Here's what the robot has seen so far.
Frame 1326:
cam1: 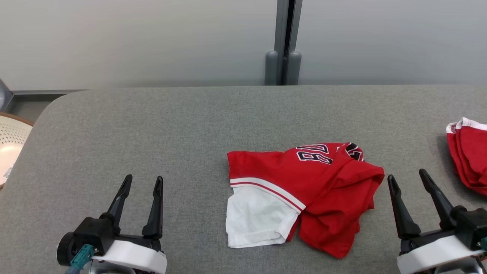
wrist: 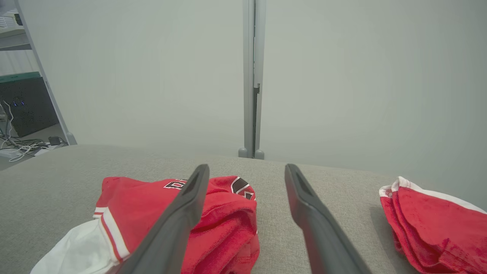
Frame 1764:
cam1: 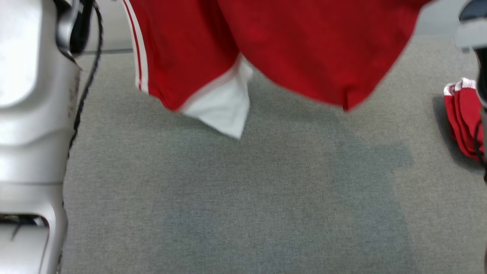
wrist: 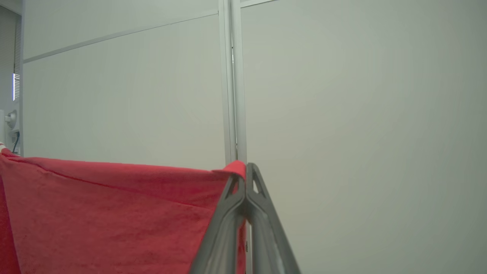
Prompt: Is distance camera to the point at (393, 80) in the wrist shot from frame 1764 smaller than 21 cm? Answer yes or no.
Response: No

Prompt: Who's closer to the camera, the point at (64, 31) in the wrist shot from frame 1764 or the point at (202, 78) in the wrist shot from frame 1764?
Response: The point at (202, 78) in the wrist shot from frame 1764

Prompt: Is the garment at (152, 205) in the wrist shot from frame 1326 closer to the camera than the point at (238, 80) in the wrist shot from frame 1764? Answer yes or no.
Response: Yes

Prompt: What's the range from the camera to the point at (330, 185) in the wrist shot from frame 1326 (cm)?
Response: 36.7 cm

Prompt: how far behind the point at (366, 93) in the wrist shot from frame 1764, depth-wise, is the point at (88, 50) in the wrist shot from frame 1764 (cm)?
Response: 26.3 cm

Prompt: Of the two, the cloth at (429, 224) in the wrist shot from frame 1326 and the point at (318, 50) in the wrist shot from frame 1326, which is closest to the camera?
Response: The cloth at (429, 224) in the wrist shot from frame 1326

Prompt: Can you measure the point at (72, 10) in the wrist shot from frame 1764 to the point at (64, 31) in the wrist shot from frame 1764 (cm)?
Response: 9.7 cm

